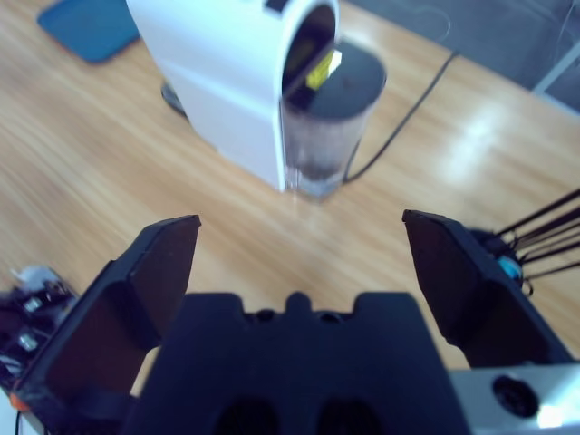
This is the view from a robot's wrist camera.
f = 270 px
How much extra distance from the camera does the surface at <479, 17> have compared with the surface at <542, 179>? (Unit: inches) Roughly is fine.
51in

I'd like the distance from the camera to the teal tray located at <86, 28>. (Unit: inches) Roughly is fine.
20in

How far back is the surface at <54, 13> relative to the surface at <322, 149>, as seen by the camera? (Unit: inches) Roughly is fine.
10in

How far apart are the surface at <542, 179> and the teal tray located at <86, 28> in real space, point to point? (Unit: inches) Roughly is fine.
34in

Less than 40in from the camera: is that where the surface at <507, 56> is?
no

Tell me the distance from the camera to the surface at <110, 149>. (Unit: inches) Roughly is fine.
17in

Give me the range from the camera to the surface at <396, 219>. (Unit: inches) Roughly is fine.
15in

